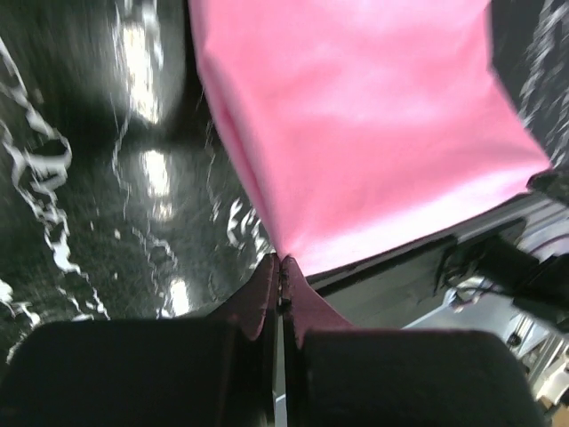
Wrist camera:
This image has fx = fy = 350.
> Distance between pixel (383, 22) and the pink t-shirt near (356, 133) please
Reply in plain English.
In the real scene, pixel (383, 22) and the pink t-shirt near (356, 133) are separated by 7.8 cm, point to point.
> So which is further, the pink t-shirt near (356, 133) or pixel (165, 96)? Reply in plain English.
Comparing pixel (165, 96) and the pink t-shirt near (356, 133), the more distant object is the pink t-shirt near (356, 133).
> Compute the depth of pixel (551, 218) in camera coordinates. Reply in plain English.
Looking through the camera, pixel (551, 218) is about 60.3 cm away.
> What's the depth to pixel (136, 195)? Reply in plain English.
The estimated depth of pixel (136, 195) from the camera is 20.4 cm.
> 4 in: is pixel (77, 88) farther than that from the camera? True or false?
True.
